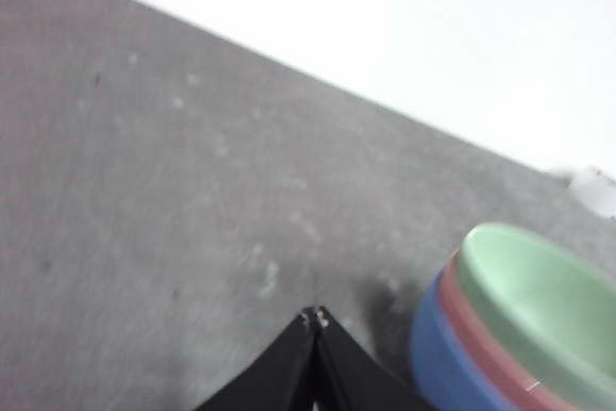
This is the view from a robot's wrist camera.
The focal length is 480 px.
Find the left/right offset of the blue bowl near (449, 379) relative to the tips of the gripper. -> right: 7.7 cm
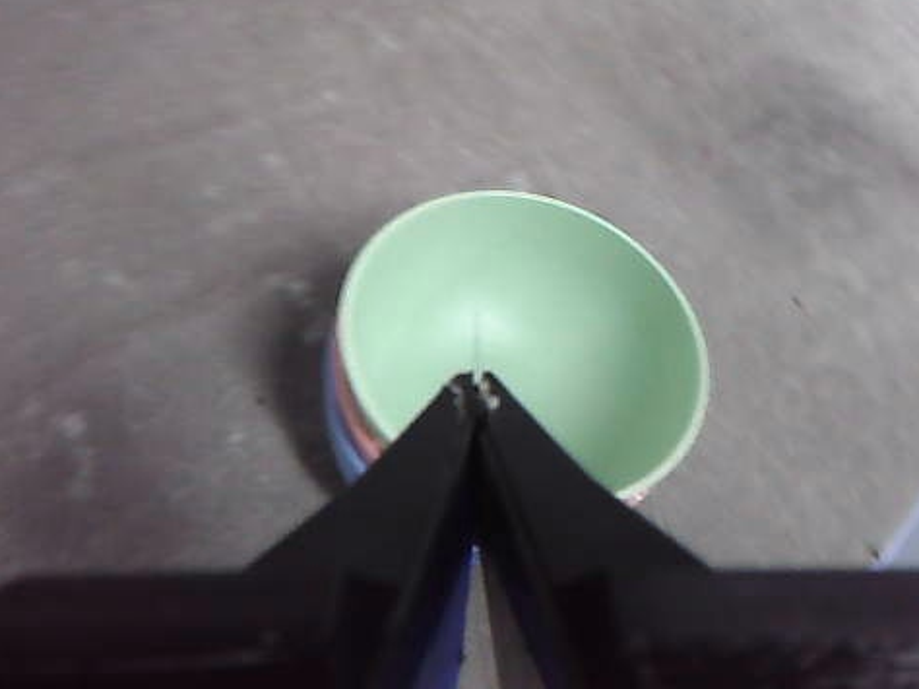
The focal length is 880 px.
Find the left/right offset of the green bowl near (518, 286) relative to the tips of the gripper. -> right: 2.2 cm
